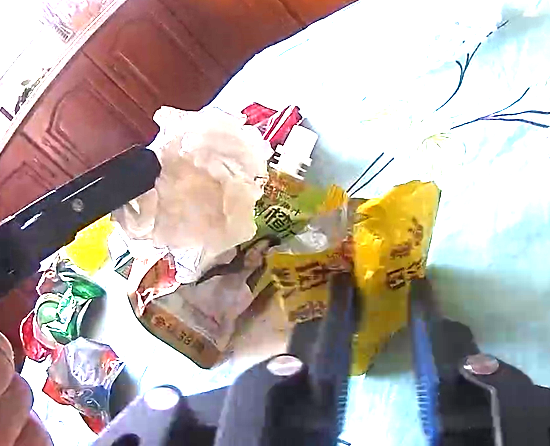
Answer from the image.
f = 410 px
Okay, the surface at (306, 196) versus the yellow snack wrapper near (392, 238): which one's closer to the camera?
the yellow snack wrapper near (392, 238)
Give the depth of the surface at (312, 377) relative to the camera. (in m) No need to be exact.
0.08 m
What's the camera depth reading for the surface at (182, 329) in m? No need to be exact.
0.21 m
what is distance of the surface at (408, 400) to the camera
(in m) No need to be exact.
0.12 m
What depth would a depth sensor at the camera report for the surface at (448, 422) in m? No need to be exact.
0.07 m
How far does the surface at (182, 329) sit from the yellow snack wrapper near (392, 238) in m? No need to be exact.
0.14 m
